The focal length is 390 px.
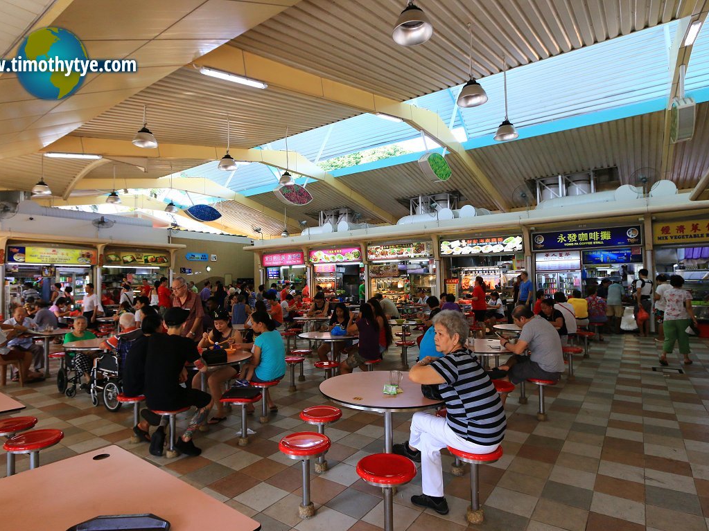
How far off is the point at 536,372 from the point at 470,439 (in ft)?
7.40

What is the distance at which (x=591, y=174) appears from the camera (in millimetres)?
11607

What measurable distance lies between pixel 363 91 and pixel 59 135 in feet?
16.7

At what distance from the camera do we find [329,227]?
14.8 metres

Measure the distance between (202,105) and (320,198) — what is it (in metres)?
8.90

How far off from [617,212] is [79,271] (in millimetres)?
15874

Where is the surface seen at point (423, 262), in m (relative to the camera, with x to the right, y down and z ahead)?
(2.26, -0.09, 13.09)

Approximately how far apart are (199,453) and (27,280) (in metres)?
11.2

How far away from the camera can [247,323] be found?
198 inches

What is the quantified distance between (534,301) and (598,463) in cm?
683

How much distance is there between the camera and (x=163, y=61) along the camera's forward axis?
4647 mm

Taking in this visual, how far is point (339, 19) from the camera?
491 cm

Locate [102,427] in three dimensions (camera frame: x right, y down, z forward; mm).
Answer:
(-2873, 1845, 4362)

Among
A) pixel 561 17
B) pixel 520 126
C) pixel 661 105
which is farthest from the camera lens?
pixel 520 126

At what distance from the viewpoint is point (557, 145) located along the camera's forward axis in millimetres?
10739

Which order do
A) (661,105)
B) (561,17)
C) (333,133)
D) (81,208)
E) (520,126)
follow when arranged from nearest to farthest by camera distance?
(561,17) → (661,105) → (520,126) → (333,133) → (81,208)

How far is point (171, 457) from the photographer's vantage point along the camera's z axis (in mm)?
3600

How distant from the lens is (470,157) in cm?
1177

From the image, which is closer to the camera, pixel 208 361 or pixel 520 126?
pixel 208 361

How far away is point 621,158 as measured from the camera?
10.9m

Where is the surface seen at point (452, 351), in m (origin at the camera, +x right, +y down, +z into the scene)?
(0.64, 0.56, 2.57)

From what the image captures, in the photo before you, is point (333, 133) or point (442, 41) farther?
point (333, 133)
